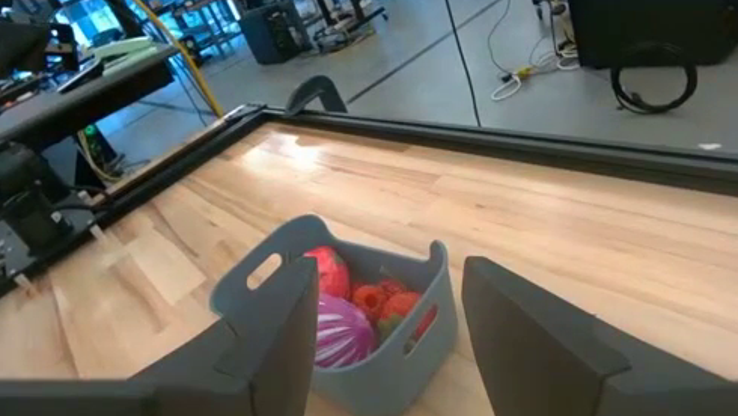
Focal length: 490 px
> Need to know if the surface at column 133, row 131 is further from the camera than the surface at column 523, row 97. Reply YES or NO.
YES.
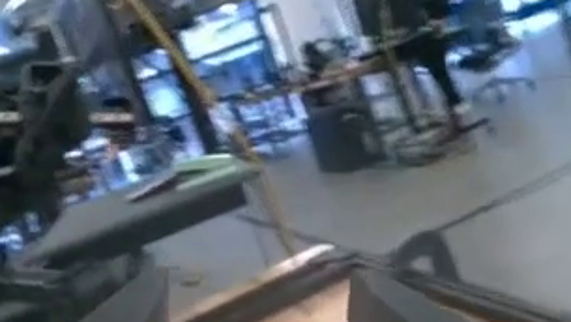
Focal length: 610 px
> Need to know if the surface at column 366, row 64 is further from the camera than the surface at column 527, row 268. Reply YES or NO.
YES.
